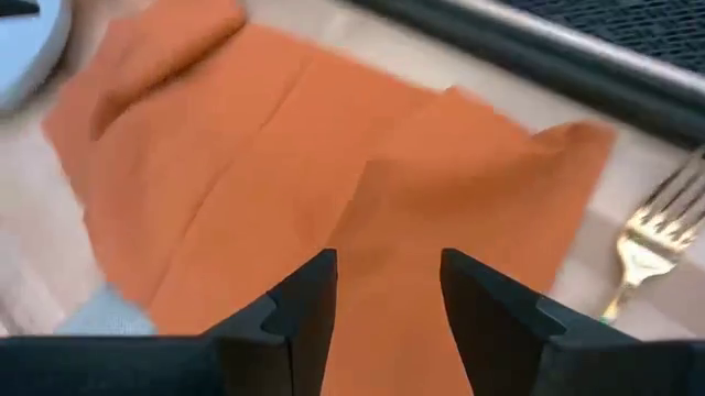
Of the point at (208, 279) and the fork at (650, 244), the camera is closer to the fork at (650, 244).
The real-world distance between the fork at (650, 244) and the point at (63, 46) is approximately 49.7 cm.
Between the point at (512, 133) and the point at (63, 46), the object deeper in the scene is the point at (63, 46).
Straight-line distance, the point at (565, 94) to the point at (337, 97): 14.3 cm.
